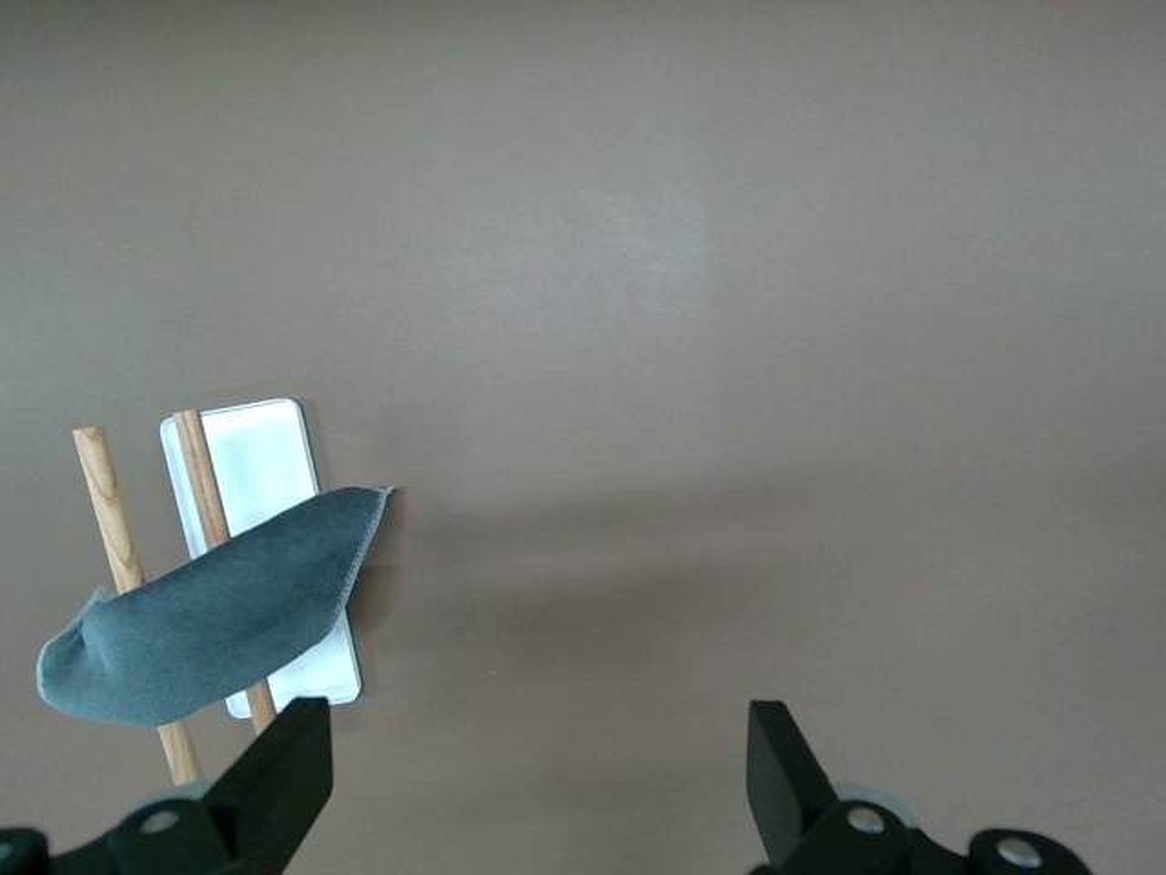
Side to side, the width of the towel at (148,655) is about 8.4cm.
Relative to the camera, the towel at (148,655) sits at a depth of 40.7cm.
